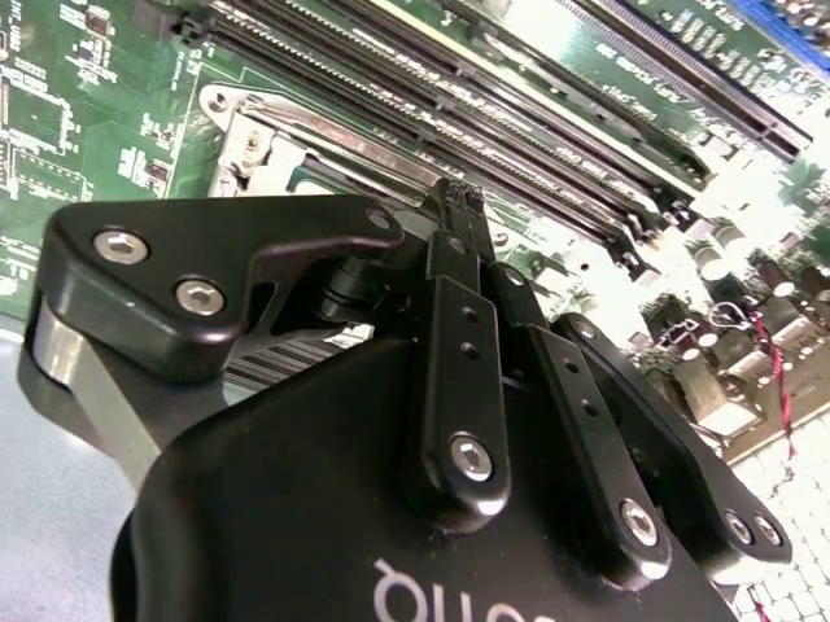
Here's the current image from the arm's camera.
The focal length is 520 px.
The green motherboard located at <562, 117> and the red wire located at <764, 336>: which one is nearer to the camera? green motherboard
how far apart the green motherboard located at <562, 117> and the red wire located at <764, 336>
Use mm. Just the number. 97
